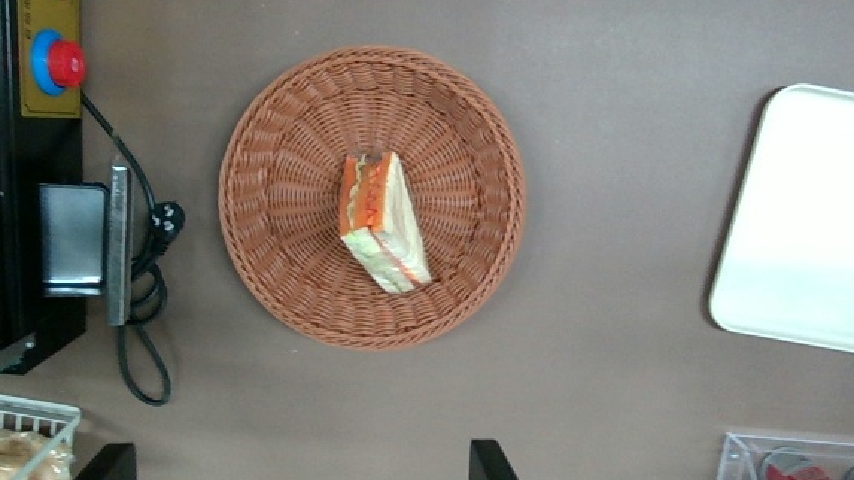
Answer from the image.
1. If you counted objects on each side of the photo's vertical midline, which side's count, right or left, would leave out the cream tray at pixel (799, 219)? Format: JSON
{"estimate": "left"}
2. If this photo were rotated 180 degrees, would the round reddish-brown basket at pixel (279, 264) end up left of centre? Format: JSON
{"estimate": "no"}
3. If the robot was trying to centre the cream tray at pixel (799, 219), did its aim overshoot to the left? Format: JSON
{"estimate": "yes"}
